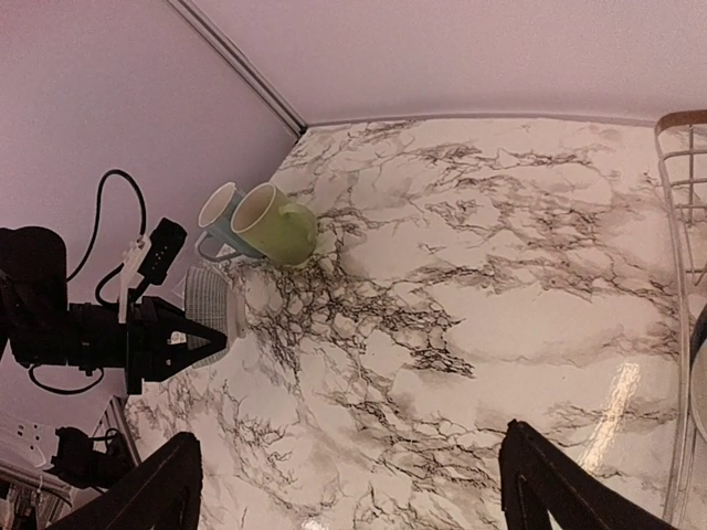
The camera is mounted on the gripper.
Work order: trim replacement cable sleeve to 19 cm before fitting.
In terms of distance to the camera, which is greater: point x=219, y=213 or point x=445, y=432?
point x=219, y=213
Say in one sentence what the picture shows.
The picture shows a robot workspace with a marble-patterned surface, a few cups and mugs on the left, a black robot gripper and part of a rack on the right.
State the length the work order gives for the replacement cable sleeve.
19 cm
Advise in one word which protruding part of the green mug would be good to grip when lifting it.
Handle
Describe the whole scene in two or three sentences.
A marble-patterned surface with dark veins stands against pale pinkish walls, with a green mug and a light blue mug near the left side. A black robot gripper reaches in from the left next to a whitish ribbed cup, and part of a rack shows at the right edge. Two dark gripper fingers are visible at the bottom.
